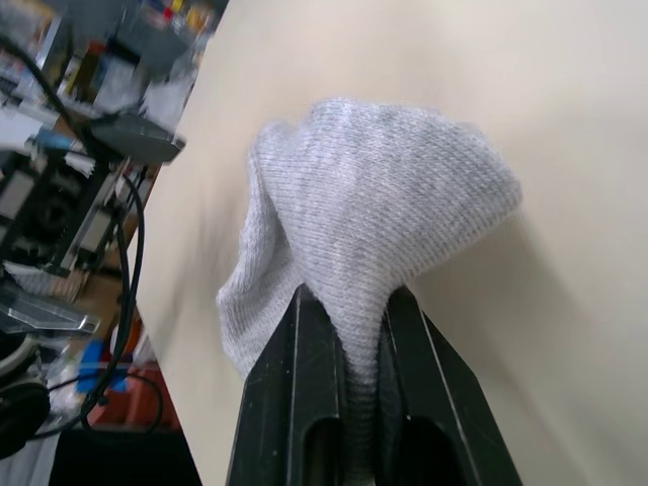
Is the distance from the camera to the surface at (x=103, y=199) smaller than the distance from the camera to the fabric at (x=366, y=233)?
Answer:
Nope
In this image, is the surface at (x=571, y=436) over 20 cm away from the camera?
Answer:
Nope
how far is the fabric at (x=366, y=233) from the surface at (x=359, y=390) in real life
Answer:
3 cm
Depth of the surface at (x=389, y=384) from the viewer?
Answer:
6 cm
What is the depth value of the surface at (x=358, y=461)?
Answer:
6 cm
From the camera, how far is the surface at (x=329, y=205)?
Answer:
8 cm
